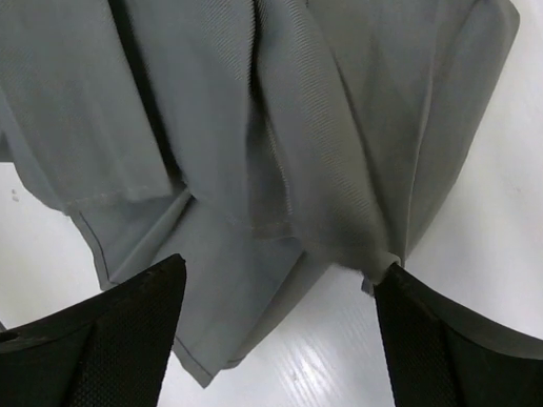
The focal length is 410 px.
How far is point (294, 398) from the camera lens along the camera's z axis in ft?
1.02

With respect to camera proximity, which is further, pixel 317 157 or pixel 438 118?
pixel 438 118

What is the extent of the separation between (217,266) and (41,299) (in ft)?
0.58

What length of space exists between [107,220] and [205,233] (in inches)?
2.33

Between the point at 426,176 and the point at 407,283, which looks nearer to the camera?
the point at 407,283

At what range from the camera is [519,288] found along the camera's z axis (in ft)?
0.83

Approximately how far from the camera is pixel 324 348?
291 mm

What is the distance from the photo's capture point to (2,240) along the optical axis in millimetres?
312

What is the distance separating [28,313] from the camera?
1.077ft

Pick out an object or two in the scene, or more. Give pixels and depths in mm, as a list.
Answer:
- clothing (265, 98): 150 mm

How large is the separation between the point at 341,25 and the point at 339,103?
1.68 inches

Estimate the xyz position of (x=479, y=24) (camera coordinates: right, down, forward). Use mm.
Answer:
(89, -77, 172)

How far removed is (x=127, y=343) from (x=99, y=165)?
111 mm

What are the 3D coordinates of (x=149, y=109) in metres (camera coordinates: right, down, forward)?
(-0.055, -0.042, 0.190)

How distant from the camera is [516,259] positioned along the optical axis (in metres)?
0.25

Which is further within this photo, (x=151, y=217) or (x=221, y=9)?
(x=151, y=217)

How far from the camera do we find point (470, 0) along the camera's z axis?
167 millimetres

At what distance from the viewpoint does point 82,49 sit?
0.546 feet
